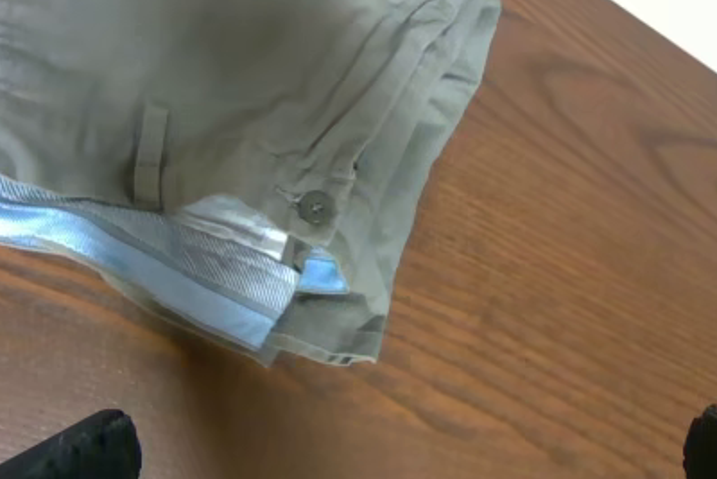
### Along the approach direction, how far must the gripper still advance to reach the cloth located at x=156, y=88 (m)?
0.195

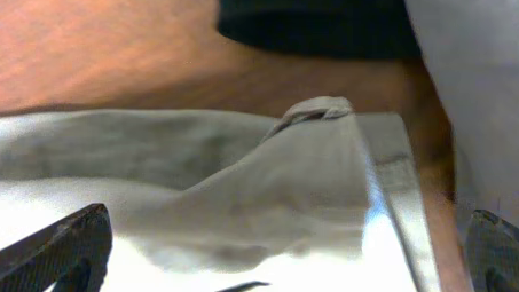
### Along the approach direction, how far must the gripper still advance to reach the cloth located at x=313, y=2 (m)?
0.121

